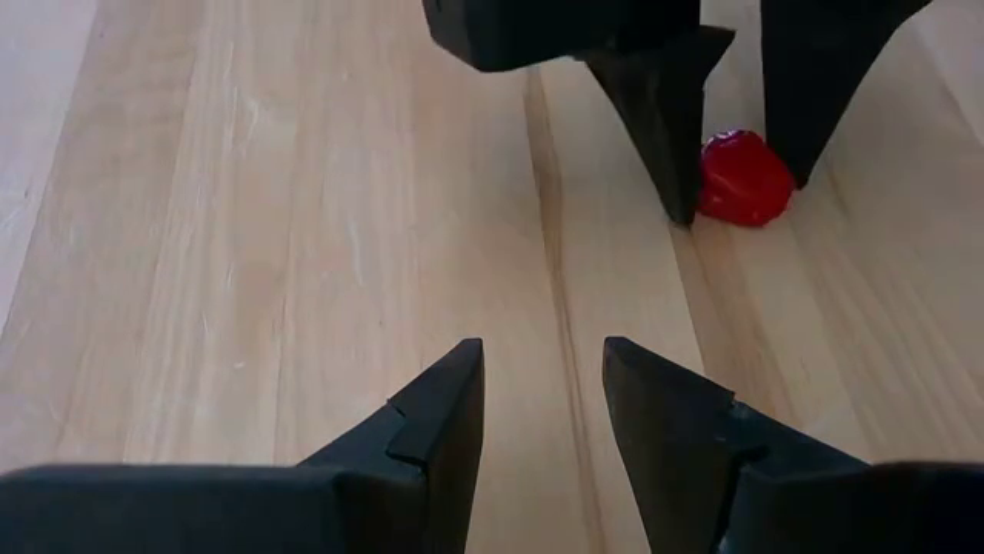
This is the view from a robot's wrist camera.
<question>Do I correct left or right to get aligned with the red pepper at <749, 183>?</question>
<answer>Right.</answer>
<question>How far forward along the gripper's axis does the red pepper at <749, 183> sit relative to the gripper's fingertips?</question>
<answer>78 millimeters.</answer>
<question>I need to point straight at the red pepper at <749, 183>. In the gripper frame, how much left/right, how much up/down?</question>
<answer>Right 78 millimeters; up 29 millimeters.</answer>
